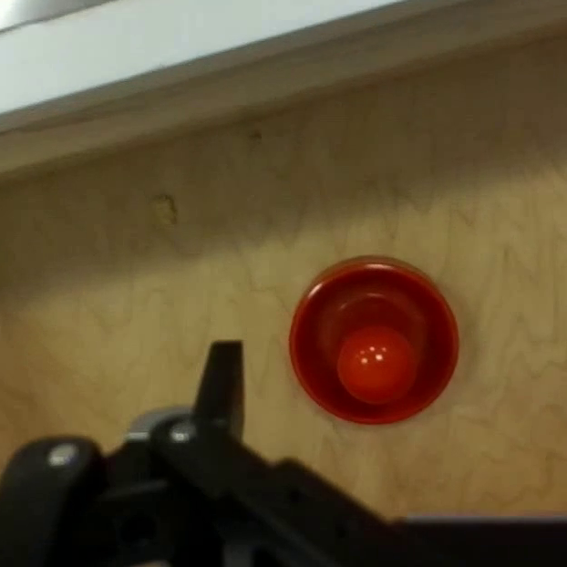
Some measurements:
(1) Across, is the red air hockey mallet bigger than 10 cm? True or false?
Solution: false
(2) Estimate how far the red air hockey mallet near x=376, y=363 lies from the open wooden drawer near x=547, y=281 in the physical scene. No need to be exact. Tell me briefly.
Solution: It's about 10 cm.
